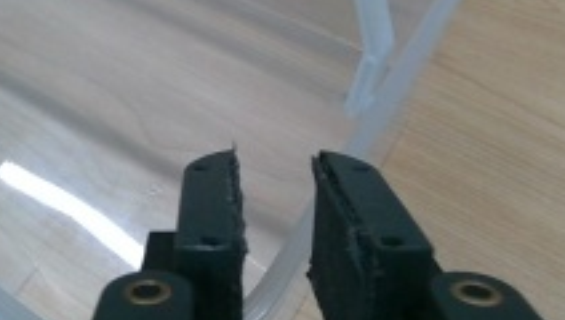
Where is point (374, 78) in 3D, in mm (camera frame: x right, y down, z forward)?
(40, -36, 261)

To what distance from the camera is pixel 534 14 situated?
11.43 inches

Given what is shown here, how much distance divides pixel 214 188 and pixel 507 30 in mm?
232

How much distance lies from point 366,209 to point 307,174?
6.08 inches

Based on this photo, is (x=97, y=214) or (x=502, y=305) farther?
(x=97, y=214)

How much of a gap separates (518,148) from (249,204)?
0.373 feet

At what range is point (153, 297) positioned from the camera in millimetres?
71

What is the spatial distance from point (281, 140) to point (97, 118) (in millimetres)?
83

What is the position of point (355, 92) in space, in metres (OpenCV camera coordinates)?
(0.031, -0.030, 0.258)

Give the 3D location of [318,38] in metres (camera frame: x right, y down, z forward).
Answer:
(0.016, -0.058, 0.279)

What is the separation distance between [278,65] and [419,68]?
6.4 centimetres

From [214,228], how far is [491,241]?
171 millimetres

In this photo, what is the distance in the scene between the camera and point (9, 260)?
0.217 m

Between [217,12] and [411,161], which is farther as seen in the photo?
[217,12]

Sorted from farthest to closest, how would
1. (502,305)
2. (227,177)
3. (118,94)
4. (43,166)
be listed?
(118,94) → (43,166) → (227,177) → (502,305)

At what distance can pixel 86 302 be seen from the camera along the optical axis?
20.9cm

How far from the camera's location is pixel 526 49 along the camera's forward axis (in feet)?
0.912

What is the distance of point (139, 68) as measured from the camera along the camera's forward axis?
0.268 metres

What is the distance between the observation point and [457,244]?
0.742 ft

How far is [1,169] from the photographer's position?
0.238 m

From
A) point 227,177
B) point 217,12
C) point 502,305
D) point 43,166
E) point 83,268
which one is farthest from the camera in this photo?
point 217,12

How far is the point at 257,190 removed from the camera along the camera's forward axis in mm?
235

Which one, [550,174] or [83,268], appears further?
[550,174]
